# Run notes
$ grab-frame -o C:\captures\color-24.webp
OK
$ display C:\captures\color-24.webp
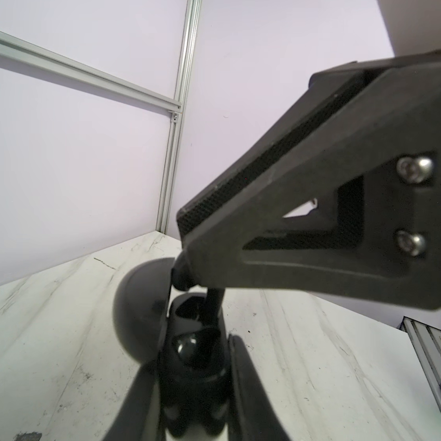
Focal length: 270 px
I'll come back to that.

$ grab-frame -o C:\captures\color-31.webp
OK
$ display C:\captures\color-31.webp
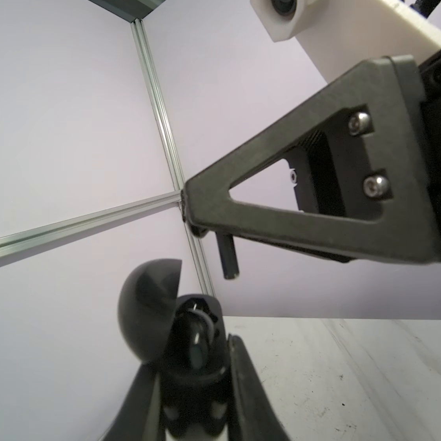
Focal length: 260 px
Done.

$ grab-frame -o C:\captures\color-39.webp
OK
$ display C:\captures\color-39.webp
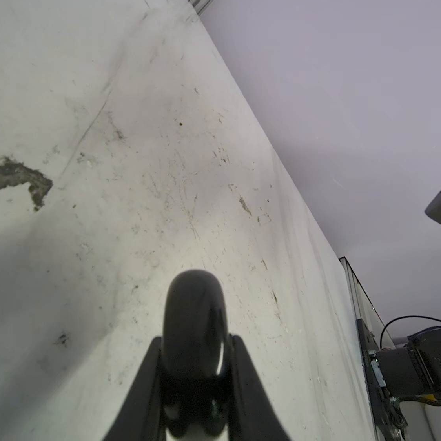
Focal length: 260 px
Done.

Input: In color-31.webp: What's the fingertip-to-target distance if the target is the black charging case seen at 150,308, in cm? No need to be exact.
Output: approximately 3 centimetres
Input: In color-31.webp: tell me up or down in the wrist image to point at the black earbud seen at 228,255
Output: up
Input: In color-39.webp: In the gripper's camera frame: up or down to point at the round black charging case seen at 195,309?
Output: up
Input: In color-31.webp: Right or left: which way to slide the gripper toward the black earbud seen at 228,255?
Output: right
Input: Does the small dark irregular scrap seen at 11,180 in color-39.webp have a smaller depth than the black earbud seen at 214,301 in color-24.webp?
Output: no
